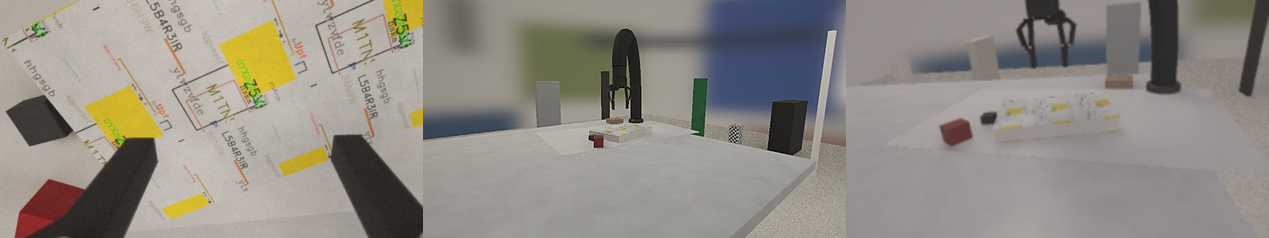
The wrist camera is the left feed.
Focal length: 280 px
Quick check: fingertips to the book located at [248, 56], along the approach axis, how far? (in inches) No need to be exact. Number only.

3

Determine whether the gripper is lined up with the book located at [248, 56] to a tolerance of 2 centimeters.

yes

